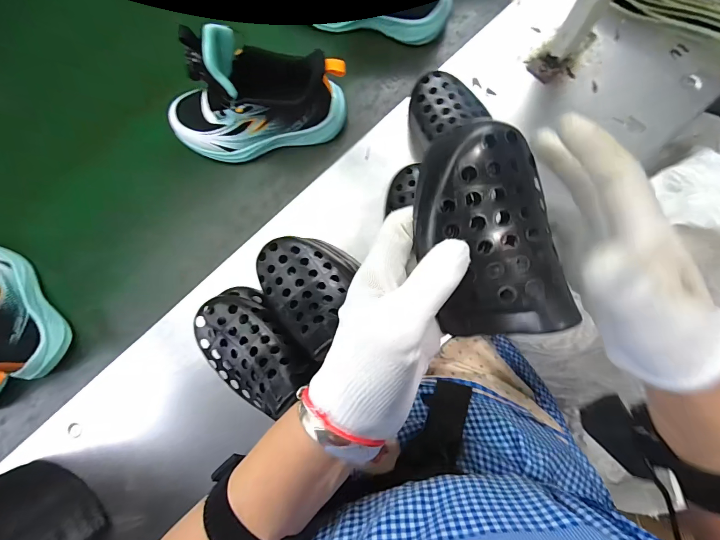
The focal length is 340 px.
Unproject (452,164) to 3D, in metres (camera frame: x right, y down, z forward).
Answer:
(0.050, -0.057, 0.187)

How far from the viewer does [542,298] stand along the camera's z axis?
0.179 meters

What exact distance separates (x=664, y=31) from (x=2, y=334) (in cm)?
77.5

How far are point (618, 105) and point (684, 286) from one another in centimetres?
31.1

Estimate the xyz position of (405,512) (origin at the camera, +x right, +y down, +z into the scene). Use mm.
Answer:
(28, 148, 208)

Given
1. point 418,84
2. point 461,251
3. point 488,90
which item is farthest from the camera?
point 488,90

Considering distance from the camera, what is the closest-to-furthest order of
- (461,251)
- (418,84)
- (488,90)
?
(461,251) < (418,84) < (488,90)

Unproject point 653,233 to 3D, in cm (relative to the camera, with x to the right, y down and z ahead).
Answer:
(15.0, -1.9, 17.4)

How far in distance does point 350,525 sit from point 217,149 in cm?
40.0

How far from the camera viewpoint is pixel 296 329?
29.0cm

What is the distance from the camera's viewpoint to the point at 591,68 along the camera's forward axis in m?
0.382

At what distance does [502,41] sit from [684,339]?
38.7 cm

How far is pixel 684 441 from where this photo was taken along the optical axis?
0.689 ft

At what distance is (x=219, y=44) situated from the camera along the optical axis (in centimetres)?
33.1

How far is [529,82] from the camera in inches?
15.53

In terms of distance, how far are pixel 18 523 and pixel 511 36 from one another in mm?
734

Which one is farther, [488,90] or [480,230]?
[488,90]

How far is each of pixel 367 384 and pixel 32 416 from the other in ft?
1.694

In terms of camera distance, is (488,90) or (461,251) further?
(488,90)

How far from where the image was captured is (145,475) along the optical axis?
394 millimetres

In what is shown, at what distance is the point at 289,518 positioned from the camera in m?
0.193

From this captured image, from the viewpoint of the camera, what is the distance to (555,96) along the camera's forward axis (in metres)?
0.393

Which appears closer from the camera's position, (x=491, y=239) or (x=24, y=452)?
(x=491, y=239)
